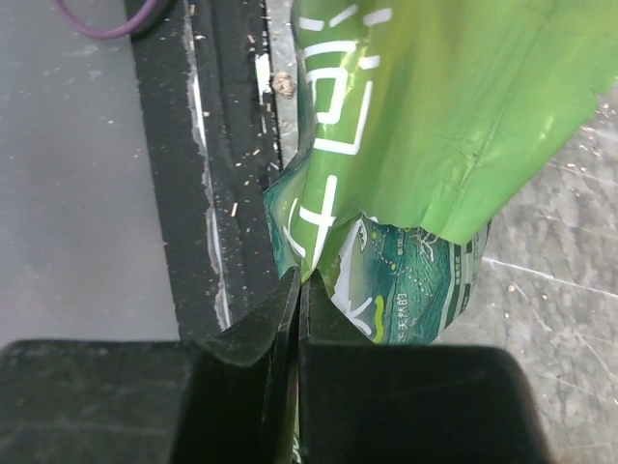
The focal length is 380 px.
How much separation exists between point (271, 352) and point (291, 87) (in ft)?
0.853

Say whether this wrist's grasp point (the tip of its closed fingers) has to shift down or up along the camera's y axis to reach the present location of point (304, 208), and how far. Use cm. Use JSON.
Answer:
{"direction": "up", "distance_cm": 2.6}

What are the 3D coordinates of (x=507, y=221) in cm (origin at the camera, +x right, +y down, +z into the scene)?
(14.0, -0.6, 27.7)

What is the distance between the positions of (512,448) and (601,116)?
0.302 metres

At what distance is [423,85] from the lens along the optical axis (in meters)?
0.145

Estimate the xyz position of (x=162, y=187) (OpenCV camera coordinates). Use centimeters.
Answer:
(-13.4, -3.7, 32.9)

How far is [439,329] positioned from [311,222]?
0.119m

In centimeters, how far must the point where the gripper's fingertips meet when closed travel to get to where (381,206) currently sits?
4.5

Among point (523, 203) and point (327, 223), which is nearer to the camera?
point (327, 223)

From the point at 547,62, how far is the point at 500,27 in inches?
1.00

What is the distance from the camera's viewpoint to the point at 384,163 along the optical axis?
151 mm

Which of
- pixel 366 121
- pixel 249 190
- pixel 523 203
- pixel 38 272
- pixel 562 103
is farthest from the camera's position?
pixel 38 272

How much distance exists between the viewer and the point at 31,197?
0.362m

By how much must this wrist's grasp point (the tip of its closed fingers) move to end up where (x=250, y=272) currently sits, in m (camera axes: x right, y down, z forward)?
(-0.051, 0.018, 0.177)

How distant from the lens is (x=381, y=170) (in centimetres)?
15.2

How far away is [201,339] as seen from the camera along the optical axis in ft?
1.128

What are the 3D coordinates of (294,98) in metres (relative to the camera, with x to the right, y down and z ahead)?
(-0.017, -0.103, 0.296)

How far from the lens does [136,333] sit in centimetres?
35.9

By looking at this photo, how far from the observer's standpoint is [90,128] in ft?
1.106

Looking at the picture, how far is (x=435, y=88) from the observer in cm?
14.7

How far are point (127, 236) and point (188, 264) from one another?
2.57 inches

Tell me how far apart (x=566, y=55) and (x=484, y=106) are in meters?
0.036

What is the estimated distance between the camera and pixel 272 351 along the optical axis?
0.073 metres

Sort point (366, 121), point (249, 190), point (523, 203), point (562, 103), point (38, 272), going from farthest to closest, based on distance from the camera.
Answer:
point (38, 272)
point (249, 190)
point (523, 203)
point (562, 103)
point (366, 121)

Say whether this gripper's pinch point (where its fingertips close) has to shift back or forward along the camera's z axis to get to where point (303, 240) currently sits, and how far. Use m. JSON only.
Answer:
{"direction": "back", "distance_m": 0.023}

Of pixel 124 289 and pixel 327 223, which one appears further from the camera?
pixel 124 289

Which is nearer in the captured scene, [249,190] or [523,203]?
[523,203]
